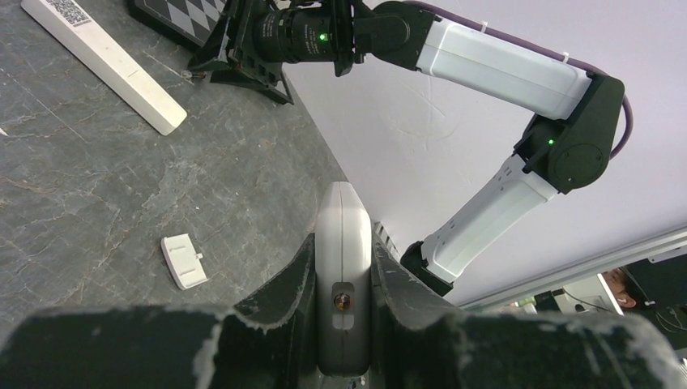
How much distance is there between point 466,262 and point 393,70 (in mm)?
451

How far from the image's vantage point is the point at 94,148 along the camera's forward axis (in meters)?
0.291

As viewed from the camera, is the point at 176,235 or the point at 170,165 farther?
the point at 170,165

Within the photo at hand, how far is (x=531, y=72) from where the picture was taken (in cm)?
37.1

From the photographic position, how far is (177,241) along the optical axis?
318 mm

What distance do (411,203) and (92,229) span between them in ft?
2.178

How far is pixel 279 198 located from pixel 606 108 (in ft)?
1.349

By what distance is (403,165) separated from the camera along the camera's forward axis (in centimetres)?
80.7

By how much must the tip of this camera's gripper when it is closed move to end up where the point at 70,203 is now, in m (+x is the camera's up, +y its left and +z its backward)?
(0.013, 0.203, -0.106)

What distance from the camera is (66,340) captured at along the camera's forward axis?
0.032 metres

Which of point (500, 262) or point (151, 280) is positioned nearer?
point (151, 280)

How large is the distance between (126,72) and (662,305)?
1.223m

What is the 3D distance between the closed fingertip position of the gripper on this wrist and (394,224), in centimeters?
71.7

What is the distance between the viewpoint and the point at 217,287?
33.8 centimetres

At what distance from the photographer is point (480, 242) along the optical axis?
47.9 cm

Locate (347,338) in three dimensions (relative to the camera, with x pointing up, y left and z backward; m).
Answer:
(-0.040, 0.000, -0.098)

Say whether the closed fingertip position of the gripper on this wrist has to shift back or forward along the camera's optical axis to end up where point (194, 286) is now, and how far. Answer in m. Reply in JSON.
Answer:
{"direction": "forward", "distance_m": 0.165}

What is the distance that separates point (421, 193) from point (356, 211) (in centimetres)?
73.4

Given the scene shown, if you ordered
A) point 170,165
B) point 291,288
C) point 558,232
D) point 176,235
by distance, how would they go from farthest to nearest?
point 558,232, point 170,165, point 176,235, point 291,288

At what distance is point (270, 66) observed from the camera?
434mm

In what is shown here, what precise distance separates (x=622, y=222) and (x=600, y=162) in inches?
18.93

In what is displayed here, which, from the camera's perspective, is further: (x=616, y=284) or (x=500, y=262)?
(x=616, y=284)

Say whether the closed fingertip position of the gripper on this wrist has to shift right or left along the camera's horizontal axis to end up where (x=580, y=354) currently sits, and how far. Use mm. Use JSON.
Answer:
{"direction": "right", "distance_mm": 23}

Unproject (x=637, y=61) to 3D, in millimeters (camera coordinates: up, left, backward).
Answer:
(253, -546, -657)

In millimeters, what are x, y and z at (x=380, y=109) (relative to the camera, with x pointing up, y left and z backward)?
(191, -70, -780)

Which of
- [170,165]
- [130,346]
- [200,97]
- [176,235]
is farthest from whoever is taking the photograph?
[200,97]

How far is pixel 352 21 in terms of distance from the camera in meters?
0.360
